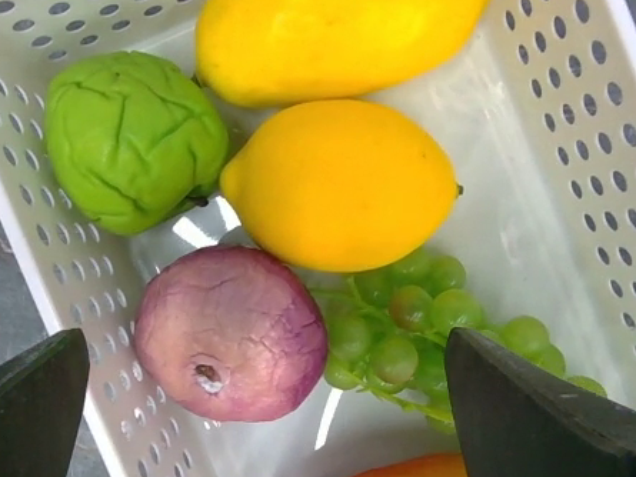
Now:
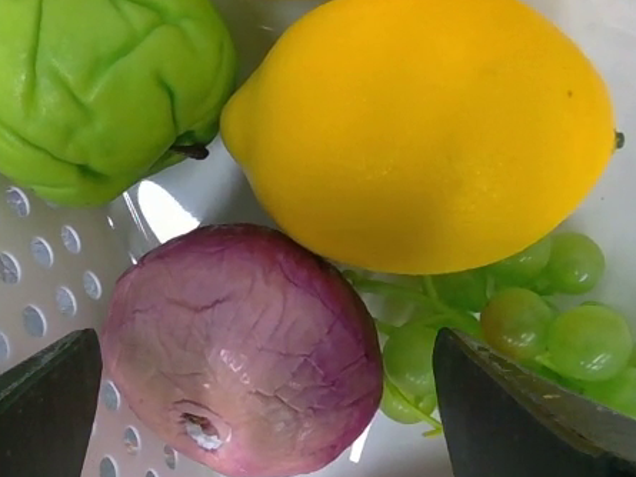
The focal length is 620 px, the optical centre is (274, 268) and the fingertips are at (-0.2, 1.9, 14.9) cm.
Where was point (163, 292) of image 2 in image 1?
[186, 280]
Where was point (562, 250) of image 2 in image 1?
[438, 265]
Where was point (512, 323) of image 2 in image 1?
[408, 306]
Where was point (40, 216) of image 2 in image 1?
[90, 245]
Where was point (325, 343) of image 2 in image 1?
[291, 309]
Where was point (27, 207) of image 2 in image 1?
[84, 238]
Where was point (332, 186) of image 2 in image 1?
[292, 210]
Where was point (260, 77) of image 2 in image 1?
[245, 152]
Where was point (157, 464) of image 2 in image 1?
[165, 429]
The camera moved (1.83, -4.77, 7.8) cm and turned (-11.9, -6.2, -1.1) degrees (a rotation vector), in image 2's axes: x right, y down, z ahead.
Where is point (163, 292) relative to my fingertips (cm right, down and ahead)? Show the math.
Match in image 1: (186, 280)
Lens distortion: small
Corrected for the turn = (186, 280) rotated by (11.9, 6.2, 1.1) degrees = (254, 149)
Parallax in y = 149 − 292 = -143 px
Pixels from centre = 149 − 268 = -119 px
Depth = (focal length × move down − pixels from centre × move ahead) / parallax = (620 × (-4.77) − (-119) × 7.8) / (-143) = (-2957.4 − (-928.2)) / (-143) = -2029.2 / (-143) = 14.2 cm
Right of the camera = (x − centre x) × depth / focal length = (163 − 274) × 14.2 / 620 = -2.5 cm
Down from the camera = (y − centre y) × depth / focal length = (292 − 268) × 14.2 / 620 = 0.5 cm
From the fingertips = (right, down, depth) − fingertips = (-2.5, 0.5, 14.2) − (-0.2, 1.9, 14.9) = (-2.3, -1.4, -0.7) cm
Between the fingers? maybe
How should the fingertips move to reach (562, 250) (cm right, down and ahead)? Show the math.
Match in image 1: (438, 265)
Lens distortion: small
Corrected for the turn = (438, 265) rotated by (11.9, 6.2, 1.1) degrees = (518, 136)
Parallax in y = 136 − 250 = -114 px
Pixels from centre = 136 − 268 = -132 px
Depth = (focal length × move down − pixels from centre × move ahead) / parallax = (620 × (-4.77) − (-132) × 7.8) / (-114) = (-2957.4 − (-1029.6)) / (-114) = -1927.8 / (-114) = 16.9 cm
Right of the camera = (x − centre x) × depth / focal length = (562 − 274) × 16.9 / 620 = 7.9 cm
Down from the camera = (y − centre y) × depth / focal length = (250 − 268) × 16.9 / 620 = -0.5 cm
From the fingertips = (right, down, depth) − fingertips = (7.9, -0.5, 16.9) − (-0.2, 1.9, 14.9) = (8.1, -2.4, 2.0) cm
Between the fingers? no
